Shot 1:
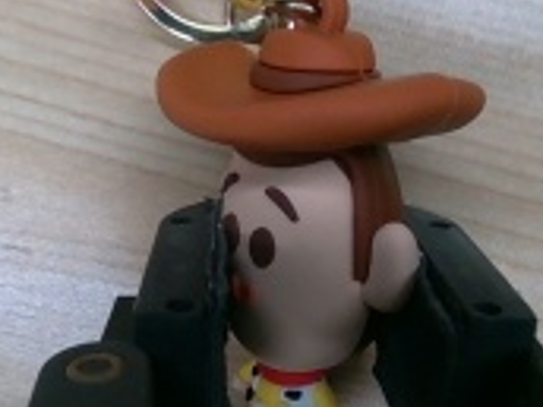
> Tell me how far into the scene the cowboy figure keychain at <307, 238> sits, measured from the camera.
0.084m
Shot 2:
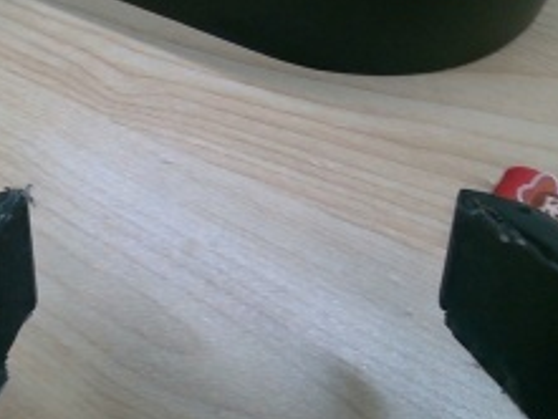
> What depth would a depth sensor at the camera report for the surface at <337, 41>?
0.166m
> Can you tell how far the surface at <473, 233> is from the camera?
0.092m
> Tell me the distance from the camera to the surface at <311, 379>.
0.121m
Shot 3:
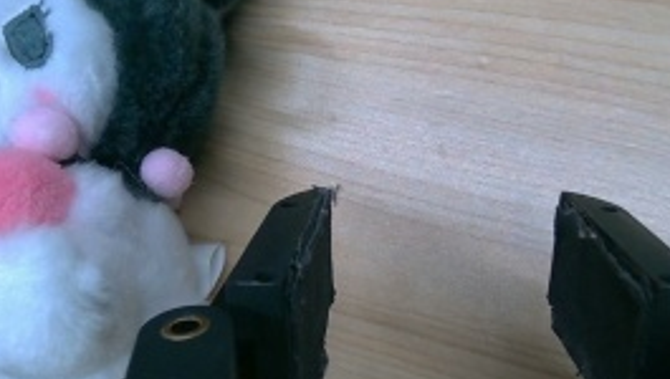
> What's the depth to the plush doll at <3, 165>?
0.095m
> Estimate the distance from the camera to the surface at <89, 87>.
0.106m
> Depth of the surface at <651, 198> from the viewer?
0.117m
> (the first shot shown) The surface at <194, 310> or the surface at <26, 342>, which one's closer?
The surface at <194, 310>
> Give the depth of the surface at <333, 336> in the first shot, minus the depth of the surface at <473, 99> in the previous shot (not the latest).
-0.089m
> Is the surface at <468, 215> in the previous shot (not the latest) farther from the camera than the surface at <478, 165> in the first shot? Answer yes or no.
No
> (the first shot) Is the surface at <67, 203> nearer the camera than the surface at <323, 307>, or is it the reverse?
The surface at <323, 307>
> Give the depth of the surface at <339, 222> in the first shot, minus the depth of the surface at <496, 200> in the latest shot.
-0.042m
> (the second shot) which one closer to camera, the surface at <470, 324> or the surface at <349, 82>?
The surface at <470, 324>
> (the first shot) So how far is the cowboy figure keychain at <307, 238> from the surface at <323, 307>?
0.009m
